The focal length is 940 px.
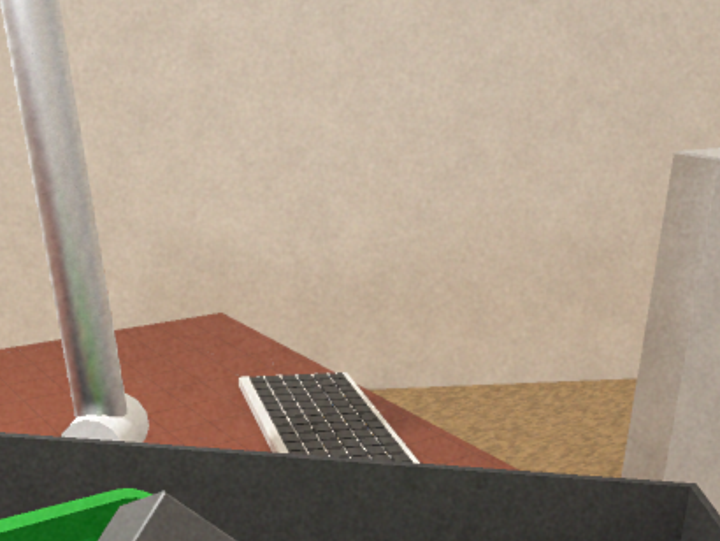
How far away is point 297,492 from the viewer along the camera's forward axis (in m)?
0.665

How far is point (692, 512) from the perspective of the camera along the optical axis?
2.168 feet

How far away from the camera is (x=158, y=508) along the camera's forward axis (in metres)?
0.334

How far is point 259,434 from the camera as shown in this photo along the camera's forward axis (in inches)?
37.91

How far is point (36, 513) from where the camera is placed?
1.594 ft

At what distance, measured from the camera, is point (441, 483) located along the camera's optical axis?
665 millimetres

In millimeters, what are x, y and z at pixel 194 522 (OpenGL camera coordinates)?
(-60, -92, -338)

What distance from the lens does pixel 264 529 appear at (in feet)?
2.207

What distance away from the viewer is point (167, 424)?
968 millimetres

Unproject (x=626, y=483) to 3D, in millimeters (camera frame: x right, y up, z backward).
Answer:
(182, -148, -666)

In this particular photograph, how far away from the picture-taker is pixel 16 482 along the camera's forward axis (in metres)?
0.660
